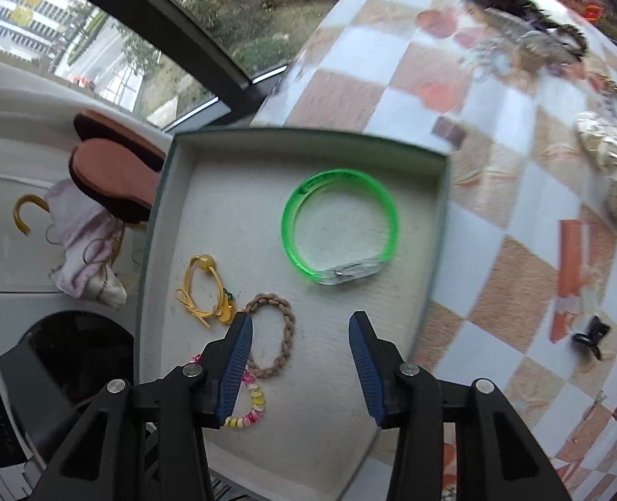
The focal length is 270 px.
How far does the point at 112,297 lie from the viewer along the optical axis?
15.92 inches

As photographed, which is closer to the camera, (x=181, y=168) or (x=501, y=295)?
(x=501, y=295)

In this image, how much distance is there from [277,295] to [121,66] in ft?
11.834

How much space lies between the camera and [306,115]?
19.6cm

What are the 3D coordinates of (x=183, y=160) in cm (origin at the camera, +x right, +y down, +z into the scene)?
(-11.0, -8.0, 20.7)

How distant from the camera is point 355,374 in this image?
17.0 centimetres

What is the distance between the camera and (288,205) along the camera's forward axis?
17.6 cm

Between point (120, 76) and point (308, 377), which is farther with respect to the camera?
point (120, 76)

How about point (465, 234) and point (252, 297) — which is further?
point (252, 297)

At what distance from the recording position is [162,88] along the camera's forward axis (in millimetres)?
1693

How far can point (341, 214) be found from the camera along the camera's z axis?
18.0 cm

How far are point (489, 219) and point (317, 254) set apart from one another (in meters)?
0.126

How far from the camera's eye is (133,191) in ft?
1.213

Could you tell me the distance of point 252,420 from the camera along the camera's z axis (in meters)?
0.186

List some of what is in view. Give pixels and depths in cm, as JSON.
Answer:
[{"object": "checkered worktop", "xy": [501, 269], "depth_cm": 14.9}]

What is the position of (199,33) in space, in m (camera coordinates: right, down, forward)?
(-0.242, -0.498, 0.418)

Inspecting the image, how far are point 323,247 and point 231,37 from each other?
6.678 ft

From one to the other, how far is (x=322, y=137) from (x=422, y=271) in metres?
0.108
